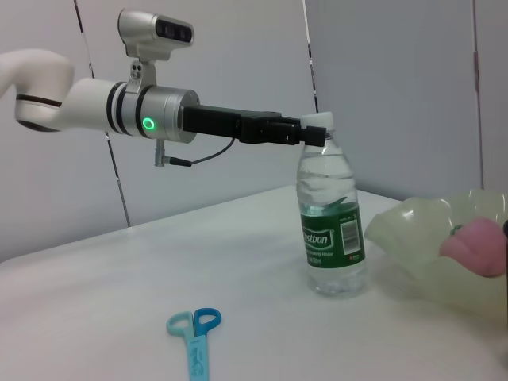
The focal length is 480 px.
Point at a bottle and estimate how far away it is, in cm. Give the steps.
Pixel: (325, 184)
Edges: (317, 114), (340, 295)
Span in pixels = √((340 − 317)² + (295 − 114)²) = 182 px
Actual span ≈ 17.7 cm
Depth = focal length × actual span ÷ span in pixels = 480 × 17.7 ÷ 182 = 46.7 cm
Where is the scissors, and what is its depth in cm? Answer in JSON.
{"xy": [194, 332], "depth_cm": 45.4}
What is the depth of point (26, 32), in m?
0.764
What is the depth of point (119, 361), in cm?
43.4
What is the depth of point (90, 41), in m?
0.800
